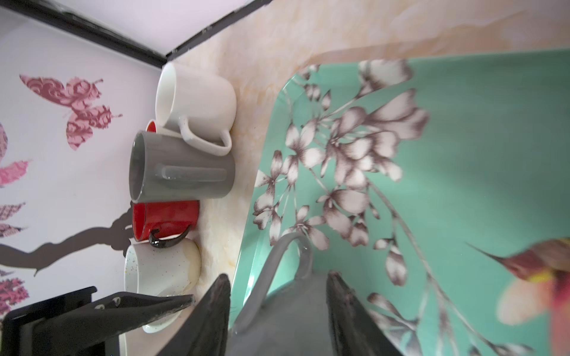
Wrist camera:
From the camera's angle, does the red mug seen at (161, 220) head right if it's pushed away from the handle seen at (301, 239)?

no

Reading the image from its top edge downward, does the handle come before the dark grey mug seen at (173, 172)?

no

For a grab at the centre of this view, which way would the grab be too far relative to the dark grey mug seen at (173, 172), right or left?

right

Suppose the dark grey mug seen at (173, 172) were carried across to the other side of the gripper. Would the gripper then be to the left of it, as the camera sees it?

yes

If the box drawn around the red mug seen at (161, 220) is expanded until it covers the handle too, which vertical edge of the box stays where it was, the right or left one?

left

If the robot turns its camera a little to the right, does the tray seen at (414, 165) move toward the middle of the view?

yes

